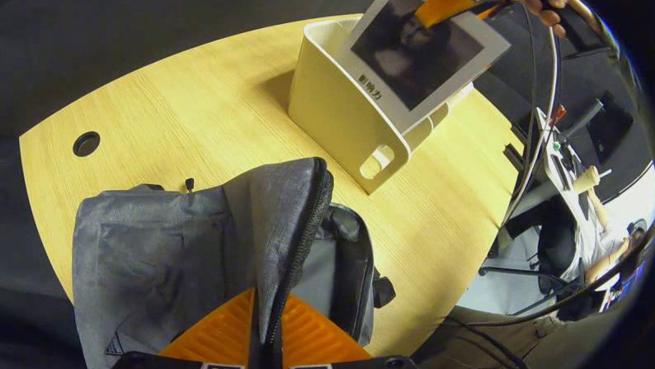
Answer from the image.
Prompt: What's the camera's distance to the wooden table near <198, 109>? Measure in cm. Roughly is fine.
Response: 41 cm from the camera.

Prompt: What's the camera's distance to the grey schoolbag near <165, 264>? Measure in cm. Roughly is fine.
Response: 26 cm from the camera.

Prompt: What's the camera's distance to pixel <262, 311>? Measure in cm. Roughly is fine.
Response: 11 cm from the camera.

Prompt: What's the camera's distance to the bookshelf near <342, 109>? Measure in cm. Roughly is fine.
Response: 37 cm from the camera.

